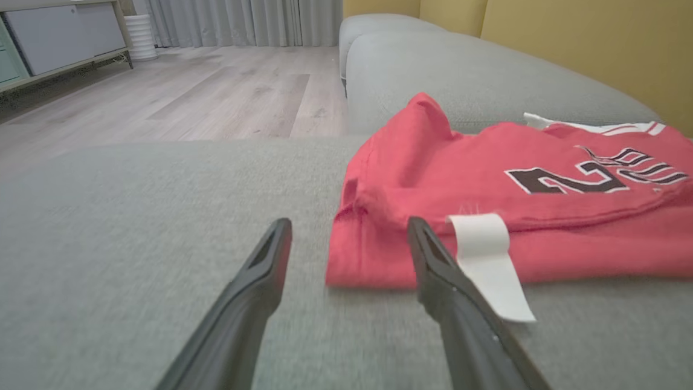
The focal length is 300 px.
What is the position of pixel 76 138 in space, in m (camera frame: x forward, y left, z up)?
(1.213, 1.134, 0.237)

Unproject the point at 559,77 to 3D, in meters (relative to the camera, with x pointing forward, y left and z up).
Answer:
(0.606, -0.442, 0.244)

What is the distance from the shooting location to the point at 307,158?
0.271m

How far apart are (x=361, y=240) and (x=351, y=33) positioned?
163.4 cm

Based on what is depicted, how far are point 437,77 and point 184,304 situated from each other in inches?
23.36

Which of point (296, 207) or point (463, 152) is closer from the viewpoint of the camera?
point (296, 207)

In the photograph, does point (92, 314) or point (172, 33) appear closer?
point (92, 314)

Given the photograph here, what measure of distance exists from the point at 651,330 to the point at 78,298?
0.272 m

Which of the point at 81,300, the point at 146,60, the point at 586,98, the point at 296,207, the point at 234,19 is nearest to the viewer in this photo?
the point at 81,300

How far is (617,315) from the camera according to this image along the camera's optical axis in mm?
129

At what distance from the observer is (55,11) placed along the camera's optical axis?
5.335ft

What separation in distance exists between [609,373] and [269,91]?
1897 millimetres

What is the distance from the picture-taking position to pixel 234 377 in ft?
0.196

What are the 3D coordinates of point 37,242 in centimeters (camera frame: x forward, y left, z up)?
(18.1, 19.8, -3.0)

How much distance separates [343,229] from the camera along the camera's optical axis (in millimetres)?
167

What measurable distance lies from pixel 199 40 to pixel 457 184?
149.07 inches

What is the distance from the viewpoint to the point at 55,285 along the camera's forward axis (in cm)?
15.0

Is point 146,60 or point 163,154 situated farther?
point 146,60

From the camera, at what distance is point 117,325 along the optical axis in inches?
5.14

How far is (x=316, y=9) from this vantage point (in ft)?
10.064

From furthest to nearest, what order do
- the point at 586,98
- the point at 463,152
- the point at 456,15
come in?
the point at 456,15, the point at 586,98, the point at 463,152

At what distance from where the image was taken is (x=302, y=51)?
9.602ft

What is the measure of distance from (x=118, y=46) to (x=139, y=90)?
740mm
